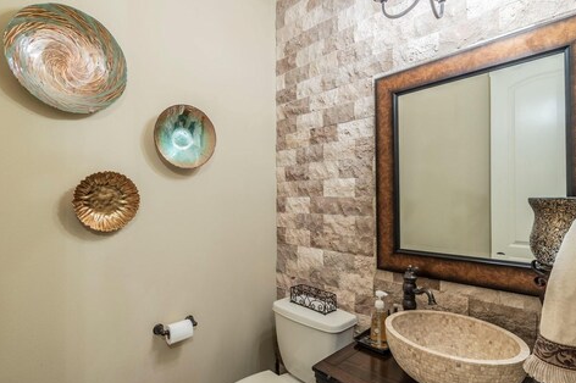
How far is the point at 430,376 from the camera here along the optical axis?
90 centimetres

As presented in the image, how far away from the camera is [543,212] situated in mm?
995

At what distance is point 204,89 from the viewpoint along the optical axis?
66.0 inches

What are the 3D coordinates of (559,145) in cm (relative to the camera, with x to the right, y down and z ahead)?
(90, -15, 107)

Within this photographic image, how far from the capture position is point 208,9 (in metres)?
1.70

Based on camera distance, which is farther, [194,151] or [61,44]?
[194,151]

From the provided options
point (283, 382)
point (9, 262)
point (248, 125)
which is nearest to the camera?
point (9, 262)

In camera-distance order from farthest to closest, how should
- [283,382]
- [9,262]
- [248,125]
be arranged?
[248,125] > [283,382] > [9,262]

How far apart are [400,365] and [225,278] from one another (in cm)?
104

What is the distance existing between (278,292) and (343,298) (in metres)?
0.51

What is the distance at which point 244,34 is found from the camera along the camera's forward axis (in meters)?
1.88

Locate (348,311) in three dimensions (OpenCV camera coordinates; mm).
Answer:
(316, 642, 1618)

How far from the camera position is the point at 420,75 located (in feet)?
4.54

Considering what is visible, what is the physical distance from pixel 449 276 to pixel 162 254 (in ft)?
4.31

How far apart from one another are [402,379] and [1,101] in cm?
176

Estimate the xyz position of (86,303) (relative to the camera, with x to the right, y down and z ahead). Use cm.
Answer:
(-87, 48, 125)

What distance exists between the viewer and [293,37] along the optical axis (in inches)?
76.0

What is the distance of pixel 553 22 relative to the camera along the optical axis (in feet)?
3.55

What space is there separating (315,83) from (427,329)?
1.37 meters

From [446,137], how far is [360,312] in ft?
3.07

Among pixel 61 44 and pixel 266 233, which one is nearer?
pixel 61 44

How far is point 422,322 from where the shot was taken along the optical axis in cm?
123
